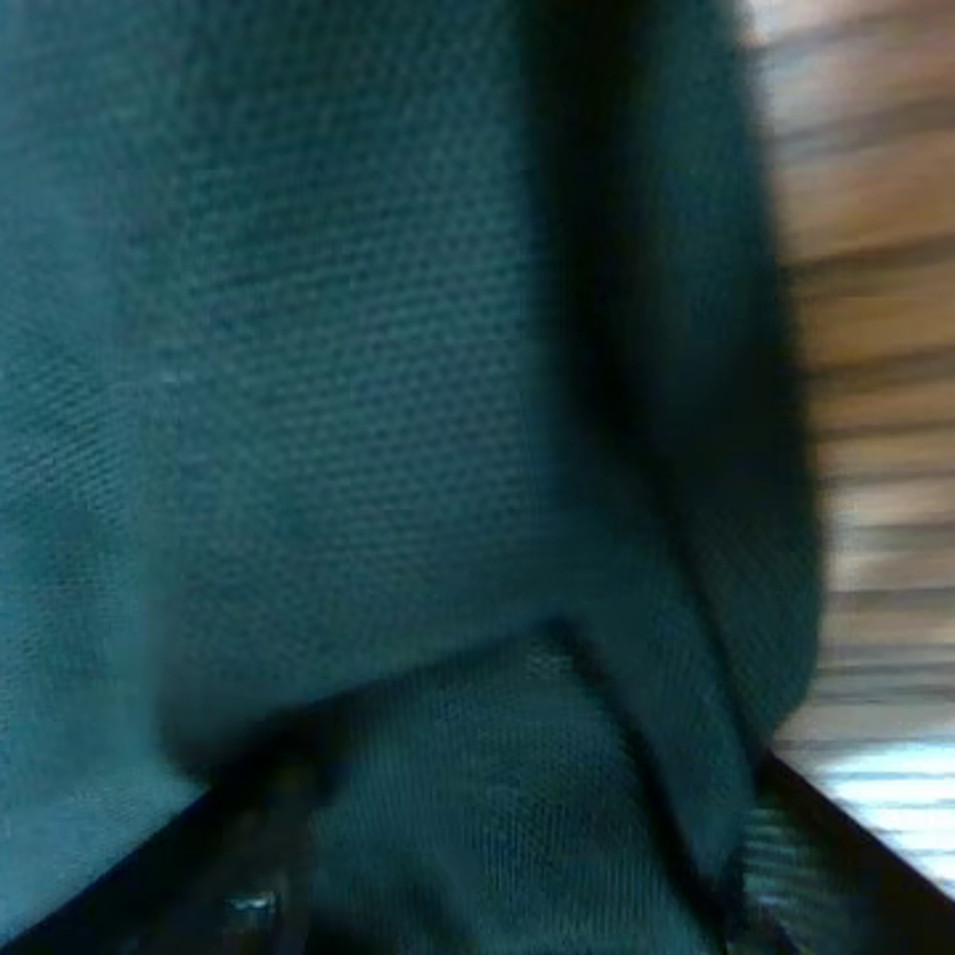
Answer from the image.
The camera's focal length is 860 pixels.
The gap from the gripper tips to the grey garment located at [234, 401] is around 52 mm.
